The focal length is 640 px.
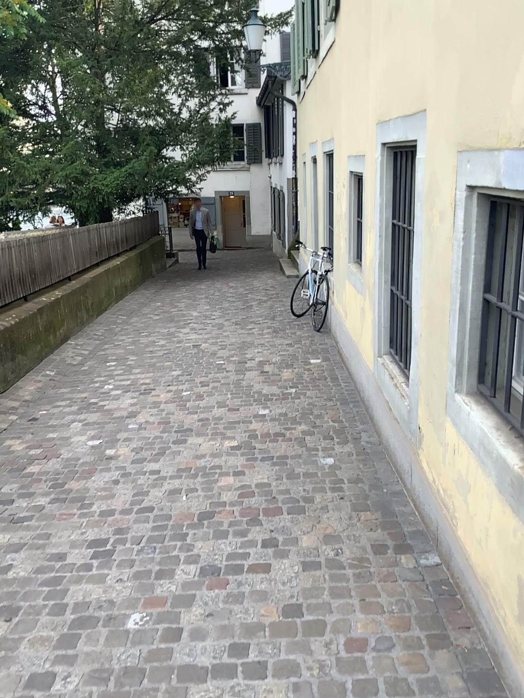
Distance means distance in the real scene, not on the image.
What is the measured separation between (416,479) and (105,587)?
5.07ft

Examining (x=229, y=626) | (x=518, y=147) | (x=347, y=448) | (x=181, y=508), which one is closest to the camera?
(x=518, y=147)

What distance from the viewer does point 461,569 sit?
2.42 meters

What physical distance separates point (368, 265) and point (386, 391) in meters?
0.91

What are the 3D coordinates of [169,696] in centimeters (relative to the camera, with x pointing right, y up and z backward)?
(-29, -109, -203)

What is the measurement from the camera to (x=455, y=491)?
251cm

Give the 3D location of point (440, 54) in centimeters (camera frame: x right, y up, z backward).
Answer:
(68, 113, -243)

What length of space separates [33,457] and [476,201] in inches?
125

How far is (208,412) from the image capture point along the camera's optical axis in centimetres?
477

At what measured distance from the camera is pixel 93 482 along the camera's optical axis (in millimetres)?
3700

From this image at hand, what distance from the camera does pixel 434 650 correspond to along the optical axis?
2.13 m

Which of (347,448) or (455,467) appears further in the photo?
(347,448)

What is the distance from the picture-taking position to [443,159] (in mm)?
2479

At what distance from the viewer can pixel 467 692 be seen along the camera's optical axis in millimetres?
1937

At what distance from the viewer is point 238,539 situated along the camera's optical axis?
9.65ft

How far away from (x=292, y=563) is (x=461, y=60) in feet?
6.72

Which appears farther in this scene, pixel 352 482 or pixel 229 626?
pixel 352 482

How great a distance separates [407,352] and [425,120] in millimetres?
1359

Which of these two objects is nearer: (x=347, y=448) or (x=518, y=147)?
(x=518, y=147)

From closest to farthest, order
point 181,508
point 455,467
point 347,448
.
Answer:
1. point 455,467
2. point 181,508
3. point 347,448

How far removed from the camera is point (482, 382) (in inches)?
94.4

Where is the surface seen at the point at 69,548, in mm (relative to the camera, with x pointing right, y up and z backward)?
(-893, -926, -2988)

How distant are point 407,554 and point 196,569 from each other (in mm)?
901
